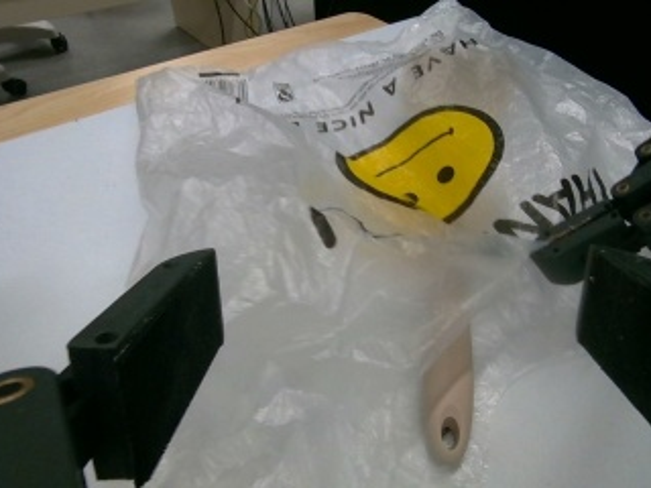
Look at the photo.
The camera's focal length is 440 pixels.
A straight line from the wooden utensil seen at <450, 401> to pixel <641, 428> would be 9 cm long.
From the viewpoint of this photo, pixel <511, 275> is 25 cm away.
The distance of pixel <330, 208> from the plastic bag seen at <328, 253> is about 4 cm.
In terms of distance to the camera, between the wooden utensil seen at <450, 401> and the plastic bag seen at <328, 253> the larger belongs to the plastic bag.
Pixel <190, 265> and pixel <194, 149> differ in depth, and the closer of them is pixel <190, 265>.
